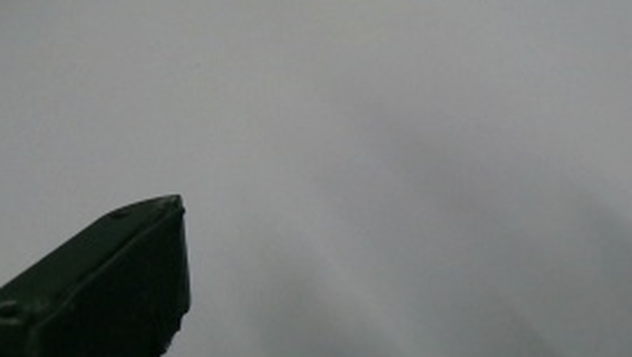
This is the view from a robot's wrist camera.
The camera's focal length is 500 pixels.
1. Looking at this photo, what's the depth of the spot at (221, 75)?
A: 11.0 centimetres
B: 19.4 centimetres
B
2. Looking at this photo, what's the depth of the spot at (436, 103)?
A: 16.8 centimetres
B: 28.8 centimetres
A
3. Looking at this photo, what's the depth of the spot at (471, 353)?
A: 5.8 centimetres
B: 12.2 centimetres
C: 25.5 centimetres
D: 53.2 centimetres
B
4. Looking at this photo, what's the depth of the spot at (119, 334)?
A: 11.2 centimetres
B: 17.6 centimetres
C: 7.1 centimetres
C
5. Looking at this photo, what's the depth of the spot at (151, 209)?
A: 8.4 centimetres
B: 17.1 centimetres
A
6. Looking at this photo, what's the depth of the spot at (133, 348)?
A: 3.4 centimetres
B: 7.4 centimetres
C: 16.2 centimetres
B
